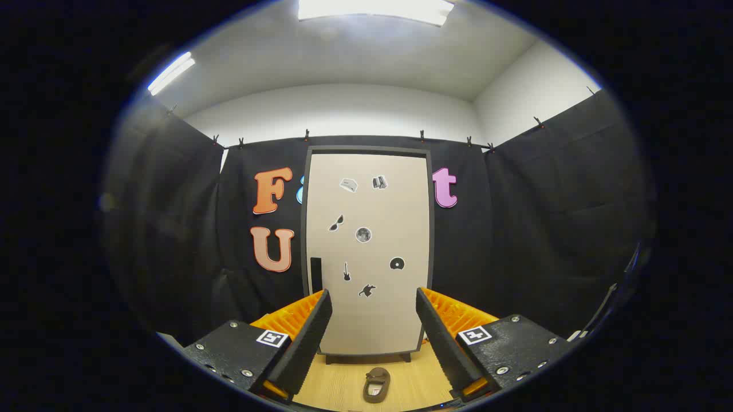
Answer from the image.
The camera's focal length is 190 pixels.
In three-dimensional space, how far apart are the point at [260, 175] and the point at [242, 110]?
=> About 1.237 m.
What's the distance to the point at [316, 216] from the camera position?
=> About 0.495 m.
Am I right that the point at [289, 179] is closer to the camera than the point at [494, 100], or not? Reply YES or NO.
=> YES.
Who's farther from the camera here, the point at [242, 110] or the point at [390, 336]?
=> The point at [242, 110].
